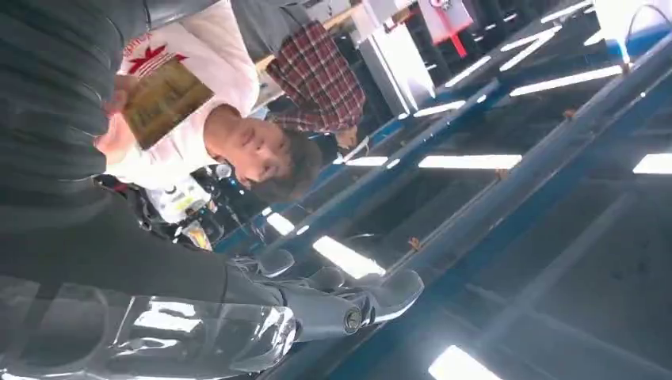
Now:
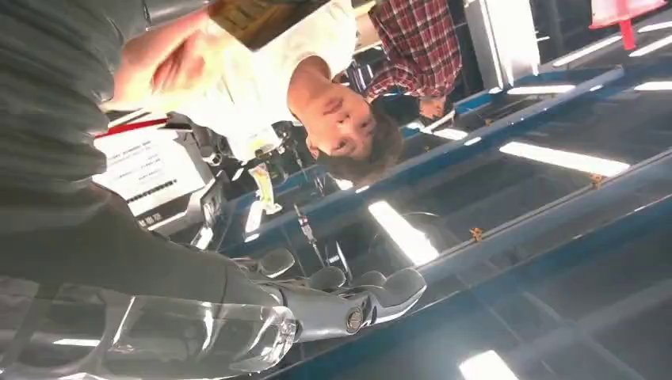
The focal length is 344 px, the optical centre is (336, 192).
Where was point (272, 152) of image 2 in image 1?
[203, 209]
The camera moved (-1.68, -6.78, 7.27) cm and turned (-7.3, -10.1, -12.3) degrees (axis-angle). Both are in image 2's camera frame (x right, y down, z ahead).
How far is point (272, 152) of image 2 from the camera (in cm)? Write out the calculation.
Same point in image 1: (203, 209)
Lens distortion: small
Corrected for the turn = (203, 209) rotated by (7.3, 10.1, 12.3) degrees = (272, 144)
Disparity in y = 144 - 152 = -8 px, too small to triangulate
Depth by eye ≈ 212.1 cm
